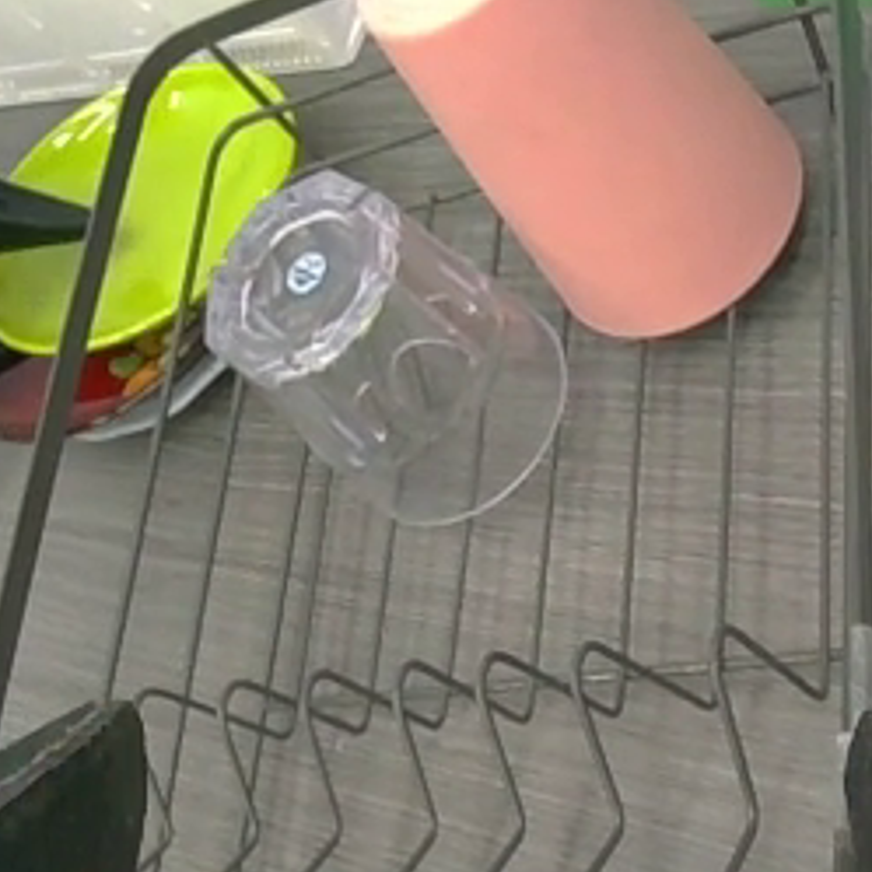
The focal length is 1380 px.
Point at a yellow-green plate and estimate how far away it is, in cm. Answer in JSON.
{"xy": [22, 292], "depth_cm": 52.6}
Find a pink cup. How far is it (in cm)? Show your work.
Pixel: (604, 124)
Endpoints: (471, 170), (684, 10)
Apparent size = √((684 - 471)² + (170 - 10)²) = 266 px
Actual size ≈ 6.9 cm
Distance = focal length · actual size / apparent size = 1380 · 6.9 / 266 = 35.8 cm
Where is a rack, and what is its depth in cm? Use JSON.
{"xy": [502, 765], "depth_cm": 42.0}
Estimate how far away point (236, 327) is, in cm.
39.2
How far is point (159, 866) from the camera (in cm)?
48.2
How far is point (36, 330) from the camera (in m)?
0.520
